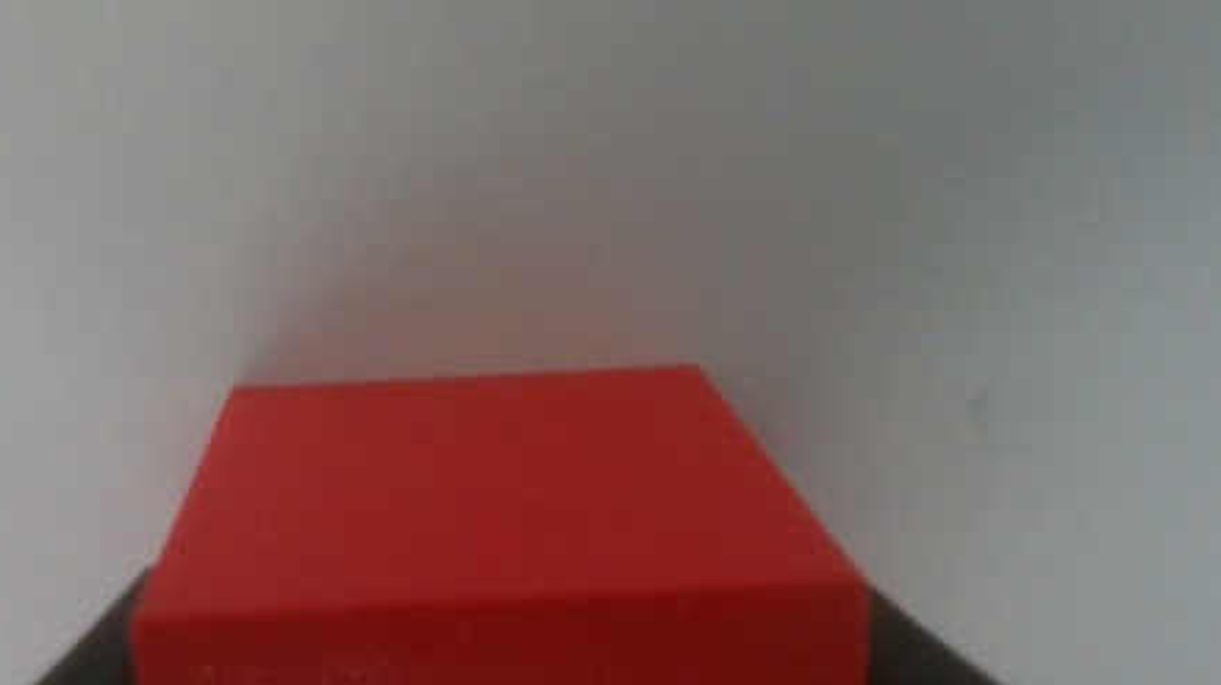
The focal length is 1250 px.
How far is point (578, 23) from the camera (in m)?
0.125
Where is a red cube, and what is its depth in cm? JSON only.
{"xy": [500, 617], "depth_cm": 8.3}
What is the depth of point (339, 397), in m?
0.126
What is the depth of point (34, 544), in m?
0.135
